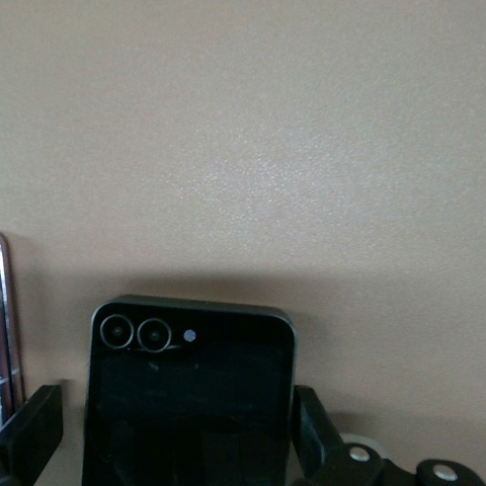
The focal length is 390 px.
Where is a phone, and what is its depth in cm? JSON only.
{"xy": [191, 377], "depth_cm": 13.0}
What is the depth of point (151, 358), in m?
0.131
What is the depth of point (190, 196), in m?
0.147
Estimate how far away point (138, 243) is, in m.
0.149
